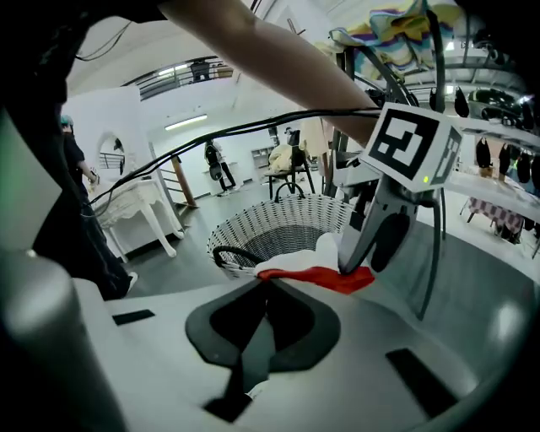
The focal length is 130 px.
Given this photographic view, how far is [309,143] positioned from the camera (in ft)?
2.695

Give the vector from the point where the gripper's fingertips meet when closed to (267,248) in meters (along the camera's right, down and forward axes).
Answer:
(-0.003, 0.121, 0.485)

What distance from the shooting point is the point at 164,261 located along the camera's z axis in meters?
1.032

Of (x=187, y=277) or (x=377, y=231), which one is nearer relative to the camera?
(x=377, y=231)

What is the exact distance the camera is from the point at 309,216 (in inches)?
19.44

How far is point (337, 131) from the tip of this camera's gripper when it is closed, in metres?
0.461

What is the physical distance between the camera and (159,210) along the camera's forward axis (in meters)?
1.208

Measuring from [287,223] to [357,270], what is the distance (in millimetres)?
431

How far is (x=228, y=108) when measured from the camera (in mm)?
3434

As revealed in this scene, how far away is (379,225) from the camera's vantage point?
0.114 metres

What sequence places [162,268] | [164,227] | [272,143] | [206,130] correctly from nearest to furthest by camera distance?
[162,268]
[164,227]
[206,130]
[272,143]

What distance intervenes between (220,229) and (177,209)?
2.624 meters

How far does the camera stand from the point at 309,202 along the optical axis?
46.8 cm

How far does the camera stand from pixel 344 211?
336 mm

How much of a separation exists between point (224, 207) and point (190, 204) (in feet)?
3.917

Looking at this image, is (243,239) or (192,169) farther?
(192,169)

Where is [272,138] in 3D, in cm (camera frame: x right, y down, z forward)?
(10.5, -266.5, 430.7)

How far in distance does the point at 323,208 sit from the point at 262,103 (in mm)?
4966

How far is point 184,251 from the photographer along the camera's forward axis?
1.131 metres

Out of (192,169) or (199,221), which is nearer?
(199,221)

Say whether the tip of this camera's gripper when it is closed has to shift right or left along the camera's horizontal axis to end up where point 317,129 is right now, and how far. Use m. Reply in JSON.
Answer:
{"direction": "right", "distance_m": 0.350}

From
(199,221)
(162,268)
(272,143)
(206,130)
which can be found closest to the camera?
(162,268)

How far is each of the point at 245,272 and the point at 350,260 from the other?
0.194 metres

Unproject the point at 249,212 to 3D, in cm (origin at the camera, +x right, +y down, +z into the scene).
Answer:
(-8.3, 0.2, 53.0)

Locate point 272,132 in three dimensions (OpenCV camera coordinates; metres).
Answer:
(0.106, -2.934, 4.269)

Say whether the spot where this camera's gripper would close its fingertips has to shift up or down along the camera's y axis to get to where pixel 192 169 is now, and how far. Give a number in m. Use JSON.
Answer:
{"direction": "up", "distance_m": 1.387}

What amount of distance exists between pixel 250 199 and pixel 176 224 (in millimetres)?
1236
